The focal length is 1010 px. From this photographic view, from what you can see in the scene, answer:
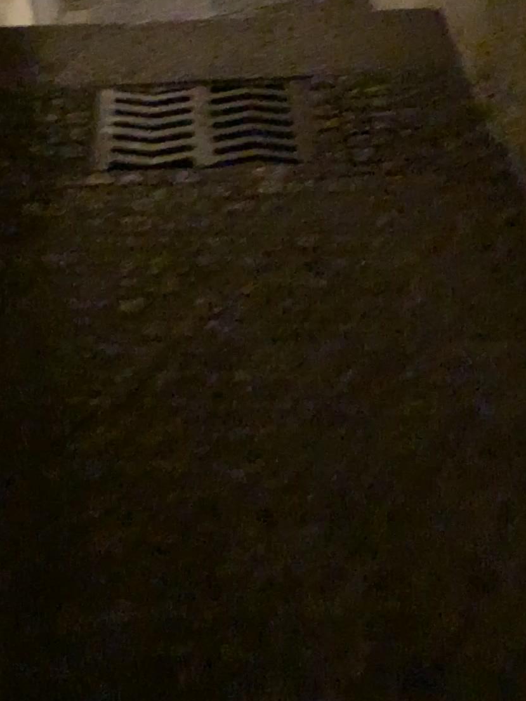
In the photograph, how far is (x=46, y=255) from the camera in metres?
1.99

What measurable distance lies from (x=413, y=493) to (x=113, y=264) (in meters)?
0.77

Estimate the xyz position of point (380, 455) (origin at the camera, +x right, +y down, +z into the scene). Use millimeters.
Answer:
(186, 167, 1625)

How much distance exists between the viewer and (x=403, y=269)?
1972 millimetres

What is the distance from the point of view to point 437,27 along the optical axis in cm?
264

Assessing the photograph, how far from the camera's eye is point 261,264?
1983mm

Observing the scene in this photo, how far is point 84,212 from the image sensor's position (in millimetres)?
2119

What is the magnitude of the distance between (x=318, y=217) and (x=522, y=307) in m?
0.48

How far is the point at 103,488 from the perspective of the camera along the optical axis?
5.13 feet

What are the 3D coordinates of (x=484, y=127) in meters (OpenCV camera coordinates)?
(0.50, -0.50, 2.27)

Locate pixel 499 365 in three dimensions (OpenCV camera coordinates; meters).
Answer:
(0.41, 0.02, 1.77)

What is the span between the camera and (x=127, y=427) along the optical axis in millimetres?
1661

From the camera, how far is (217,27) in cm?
282

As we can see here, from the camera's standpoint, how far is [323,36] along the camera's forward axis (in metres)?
2.72
